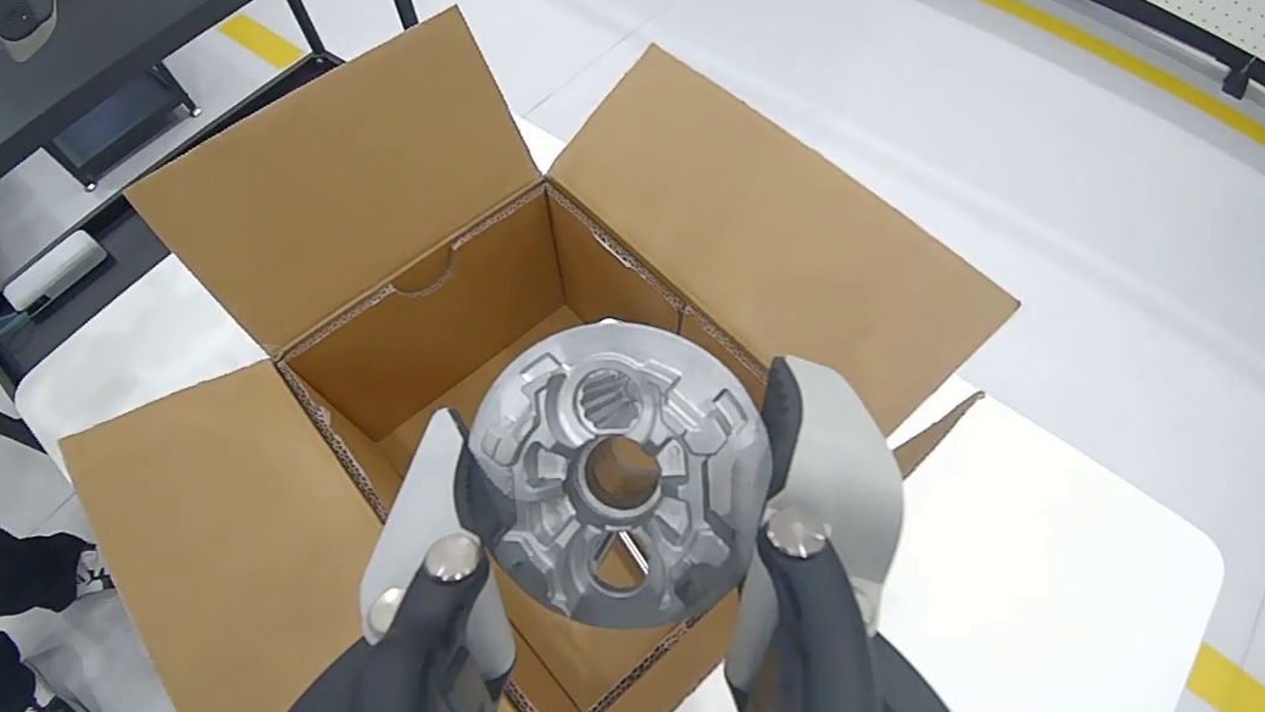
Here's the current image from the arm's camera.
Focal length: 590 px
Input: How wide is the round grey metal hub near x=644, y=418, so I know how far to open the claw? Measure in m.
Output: 0.051 meters
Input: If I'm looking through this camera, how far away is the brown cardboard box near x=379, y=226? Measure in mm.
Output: 389 millimeters
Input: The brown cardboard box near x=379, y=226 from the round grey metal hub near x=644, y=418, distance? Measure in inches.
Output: 13.7 inches
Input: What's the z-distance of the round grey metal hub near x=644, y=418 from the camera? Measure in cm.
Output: 11.0 centimeters
